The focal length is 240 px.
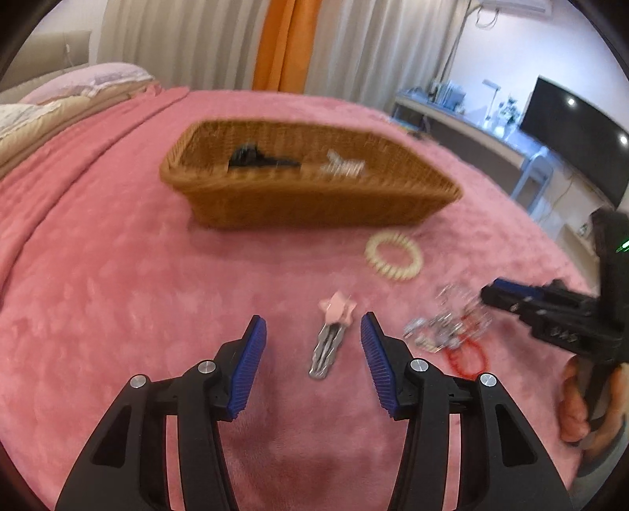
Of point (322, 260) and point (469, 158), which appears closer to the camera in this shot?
point (322, 260)

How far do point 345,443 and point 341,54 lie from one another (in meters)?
2.227

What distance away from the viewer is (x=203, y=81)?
1.307m

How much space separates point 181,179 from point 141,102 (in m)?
0.939

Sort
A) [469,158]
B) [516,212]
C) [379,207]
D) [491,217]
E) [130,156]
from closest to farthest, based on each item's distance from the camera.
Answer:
[379,207] < [130,156] < [491,217] < [516,212] < [469,158]

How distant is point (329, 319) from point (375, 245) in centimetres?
9.5

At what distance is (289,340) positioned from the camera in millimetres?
134

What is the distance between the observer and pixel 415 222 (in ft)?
0.802

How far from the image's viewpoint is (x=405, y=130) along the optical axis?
0.842 m

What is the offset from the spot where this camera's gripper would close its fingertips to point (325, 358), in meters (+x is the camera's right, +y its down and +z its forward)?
(0.007, 0.020, -0.003)

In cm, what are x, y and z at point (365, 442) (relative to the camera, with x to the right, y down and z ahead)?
(2.6, 9.3, 9.6)

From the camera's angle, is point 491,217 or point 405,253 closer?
point 405,253

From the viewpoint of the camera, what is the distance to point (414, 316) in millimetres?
164

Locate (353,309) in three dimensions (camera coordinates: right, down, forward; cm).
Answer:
(2.6, 3.3, 15.9)

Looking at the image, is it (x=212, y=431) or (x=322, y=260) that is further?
(x=322, y=260)

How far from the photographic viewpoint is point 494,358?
144mm

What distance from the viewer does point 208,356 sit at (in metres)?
0.115

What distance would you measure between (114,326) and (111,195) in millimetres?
180

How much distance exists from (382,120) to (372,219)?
3.089 feet

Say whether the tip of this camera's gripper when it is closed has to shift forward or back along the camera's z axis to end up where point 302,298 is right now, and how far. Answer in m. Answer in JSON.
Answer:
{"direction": "forward", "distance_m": 0.028}

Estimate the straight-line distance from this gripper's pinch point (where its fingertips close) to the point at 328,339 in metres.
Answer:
0.015

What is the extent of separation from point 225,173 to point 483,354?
231 millimetres

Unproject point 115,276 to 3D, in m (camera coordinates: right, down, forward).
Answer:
(-0.145, 0.012, 0.132)

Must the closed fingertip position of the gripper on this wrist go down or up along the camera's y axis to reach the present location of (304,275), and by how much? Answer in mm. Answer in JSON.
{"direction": "up", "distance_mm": 24}

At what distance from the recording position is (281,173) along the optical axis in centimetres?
15.2

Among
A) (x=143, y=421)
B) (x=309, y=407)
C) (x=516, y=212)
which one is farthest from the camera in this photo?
(x=516, y=212)

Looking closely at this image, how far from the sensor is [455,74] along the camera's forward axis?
5.022ft
